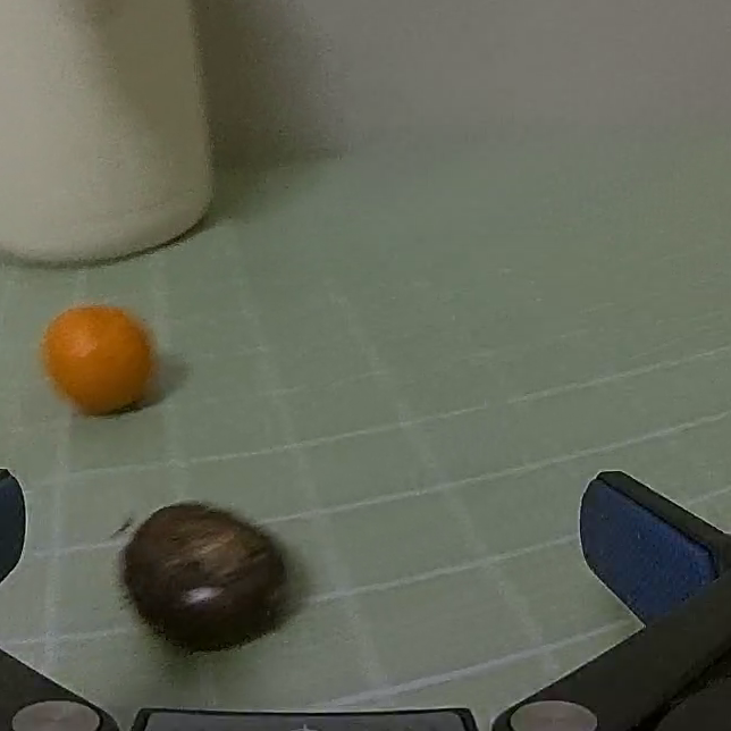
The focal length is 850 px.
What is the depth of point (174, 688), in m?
0.172
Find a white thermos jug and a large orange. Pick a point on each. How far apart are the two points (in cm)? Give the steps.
White thermos jug: at (69, 14), depth ≈ 36.4 cm
Large orange: at (94, 347), depth ≈ 27.1 cm
Difference across the image ≈ 14.6 cm
Depth difference = 36.4 - 27.1 = 9.3 cm
Straight-line distance = √(difference across the image² + depth difference²) = √(14.6² + 9.3²) = 17.3 cm
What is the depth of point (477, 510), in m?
0.222
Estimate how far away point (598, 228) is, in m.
0.404
